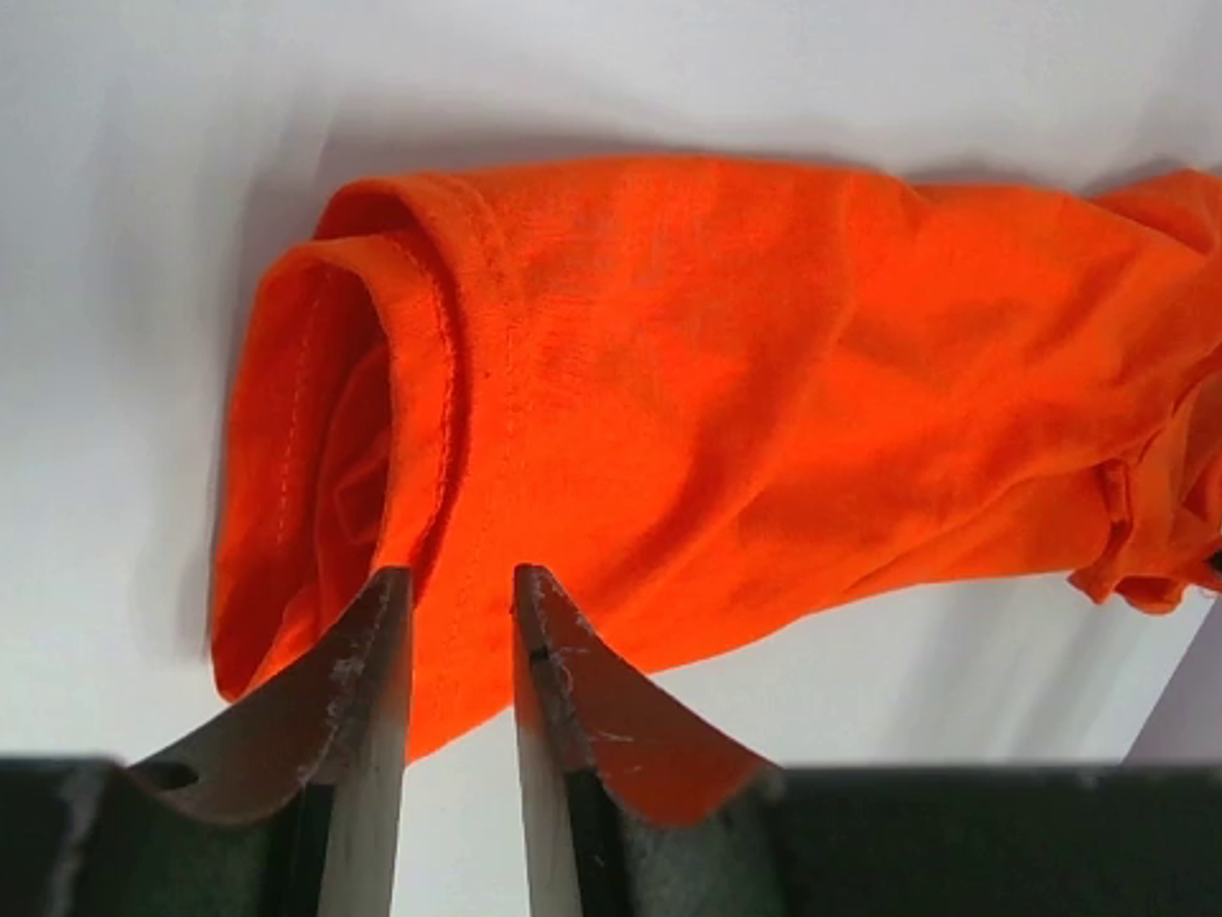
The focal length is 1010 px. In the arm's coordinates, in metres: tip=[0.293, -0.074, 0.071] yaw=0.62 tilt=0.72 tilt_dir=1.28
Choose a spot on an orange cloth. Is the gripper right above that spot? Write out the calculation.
Orange cloth: pixel (747, 396)
Going straight down, the gripper lands at: (252, 407)
Offset right in the picture: about 0.126 m
Offset up in the picture: about -0.023 m
Picture right, in the arm's axes = (cos(yaw), sin(yaw)) = (cos(0.62), sin(0.62)) = (0.814, 0.581)
Picture up, in the arm's axes = (-sin(yaw), cos(yaw)) = (-0.581, 0.814)
Move = offset right * picture right + offset up * picture up = 0.126 * (0.814, 0.581) + (-0.023) * (-0.581, 0.814) = (0.116, 0.054) m
Target = tip + move = (0.293, -0.074) + (0.116, 0.054) = (0.409, -0.020) m
Length of the move = sqrt(0.116^2 + 0.054^2) = 0.128 m
Lined up (within 0.02 m)? 0.128 >= 0.02, so no
